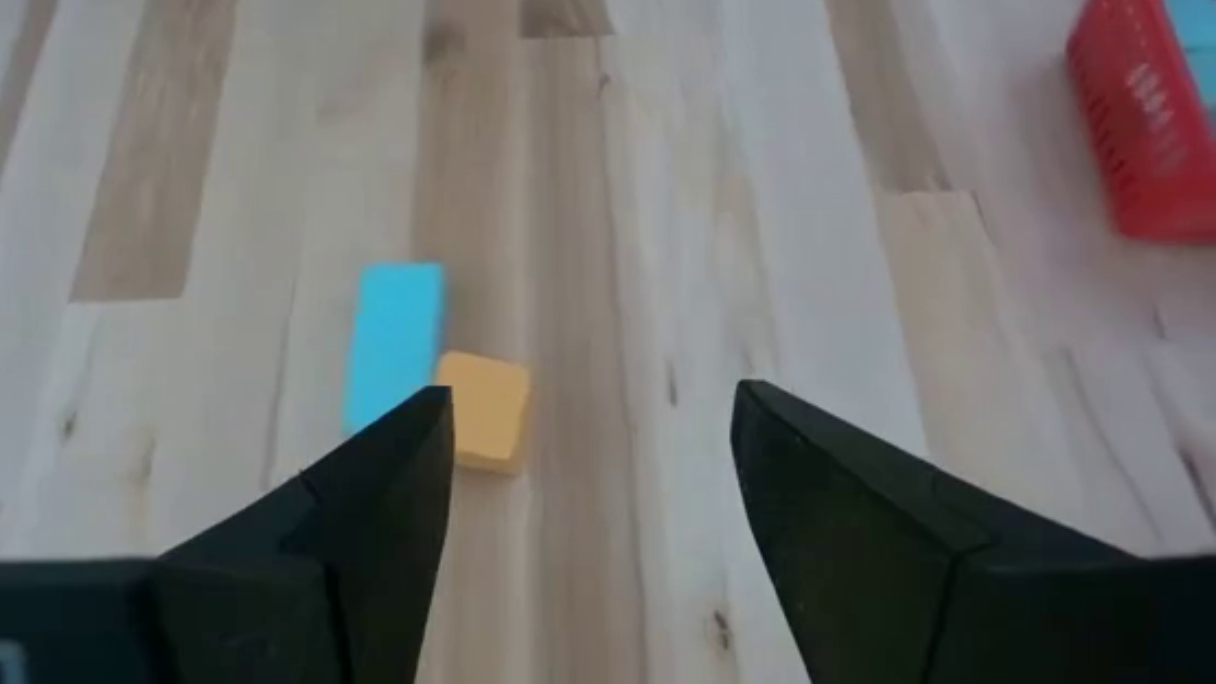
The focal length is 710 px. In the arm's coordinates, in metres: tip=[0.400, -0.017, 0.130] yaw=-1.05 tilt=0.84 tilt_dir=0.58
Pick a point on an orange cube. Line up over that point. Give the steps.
Orange cube: at (480, 415)
Spot straight below the gripper: (590, 542)
Error right in the image ≈ -0.031 m
Error up in the image ≈ 0.032 m
Image right, in the arm's axes = (cos(yaw), sin(yaw)) = (cos(-1.05), sin(-1.05)) = (0.498, -0.867)
Image up, in the arm's axes = (-sin(yaw), cos(yaw)) = (0.867, 0.498)
Move = error right * image right + error up * image up = -0.031 * (0.498, -0.867) + 0.032 * (0.867, 0.498) = (0.012, 0.043) m
Target = tip + move = (0.400, -0.017) + (0.012, 0.043) = (0.412, 0.026) m
Length of the move = sqrt(0.012^2 + 0.043^2) = 0.045 m
Already lined up (within 0.02 m)? 0.045 >= 0.02, so no
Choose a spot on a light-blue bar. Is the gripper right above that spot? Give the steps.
Light-blue bar: at (395, 343)
Spot straight below the gripper: (590, 542)
Error right in the image ≈ -0.063 m
Error up in the image ≈ 0.061 m
Image right, in the arm's axes = (cos(yaw), sin(yaw)) = (cos(-1.05), sin(-1.05)) = (0.498, -0.867)
Image up, in the arm's axes = (-sin(yaw), cos(yaw)) = (0.867, 0.498)
Move = error right * image right + error up * image up = -0.063 * (0.498, -0.867) + 0.061 * (0.867, 0.498) = (0.022, 0.085) m
Target = tip + move = (0.400, -0.017) + (0.022, 0.085) = (0.422, 0.068) m
Length of the move = sqrt(0.022^2 + 0.085^2) = 0.088 m
Lined up (within 0.02 m)? 0.088 >= 0.02, so no
